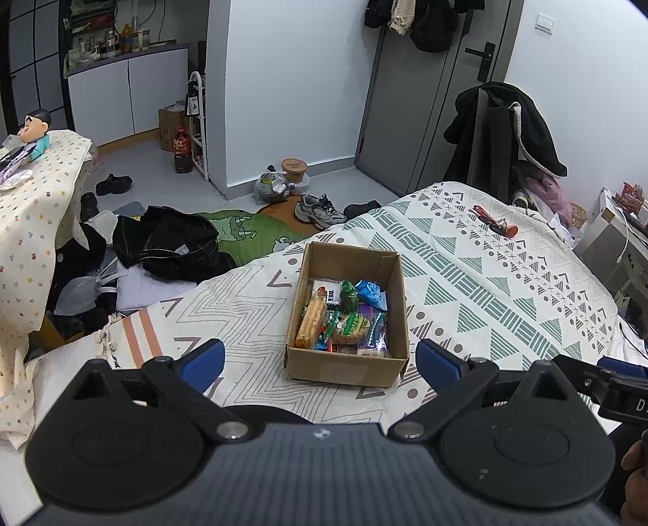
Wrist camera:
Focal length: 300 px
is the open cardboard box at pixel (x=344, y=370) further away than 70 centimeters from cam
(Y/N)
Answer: N
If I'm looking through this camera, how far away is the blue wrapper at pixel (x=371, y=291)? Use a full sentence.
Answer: The distance from the camera to the blue wrapper at pixel (x=371, y=291) is 46.8 centimeters.
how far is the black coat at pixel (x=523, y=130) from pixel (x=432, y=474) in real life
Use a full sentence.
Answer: As the crow flies, pixel (x=432, y=474) to the black coat at pixel (x=523, y=130) is 111.6 centimeters.
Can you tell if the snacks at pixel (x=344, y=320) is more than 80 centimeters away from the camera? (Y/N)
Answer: N
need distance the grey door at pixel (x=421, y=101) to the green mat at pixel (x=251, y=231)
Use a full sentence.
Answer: The segment joining the grey door at pixel (x=421, y=101) and the green mat at pixel (x=251, y=231) has a length of 109.4 centimeters.
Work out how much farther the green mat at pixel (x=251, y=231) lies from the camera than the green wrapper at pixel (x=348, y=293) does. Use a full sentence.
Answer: The distance from the camera to the green mat at pixel (x=251, y=231) exceeds that to the green wrapper at pixel (x=348, y=293) by 84.1 centimeters.
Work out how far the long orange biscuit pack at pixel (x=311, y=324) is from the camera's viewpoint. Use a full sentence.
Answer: The long orange biscuit pack at pixel (x=311, y=324) sits 40.1 centimeters from the camera.
